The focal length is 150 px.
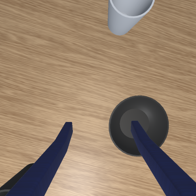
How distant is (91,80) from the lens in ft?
1.124

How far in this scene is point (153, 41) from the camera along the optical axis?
35.2cm

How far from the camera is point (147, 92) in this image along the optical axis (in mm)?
352

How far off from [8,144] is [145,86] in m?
0.332

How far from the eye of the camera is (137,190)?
0.352m

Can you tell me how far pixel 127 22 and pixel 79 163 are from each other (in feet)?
0.996

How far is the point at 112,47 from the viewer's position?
1.134ft

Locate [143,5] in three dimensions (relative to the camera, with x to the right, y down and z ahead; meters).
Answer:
(0.083, -0.170, 0.285)

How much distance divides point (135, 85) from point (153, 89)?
0.137ft

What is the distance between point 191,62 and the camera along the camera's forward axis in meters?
0.359

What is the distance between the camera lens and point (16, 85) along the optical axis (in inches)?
13.04

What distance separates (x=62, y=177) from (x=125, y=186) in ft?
0.477

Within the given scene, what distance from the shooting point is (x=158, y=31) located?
13.89 inches

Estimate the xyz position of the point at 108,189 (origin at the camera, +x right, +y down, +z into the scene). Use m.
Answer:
(0.026, 0.210, 0.347)
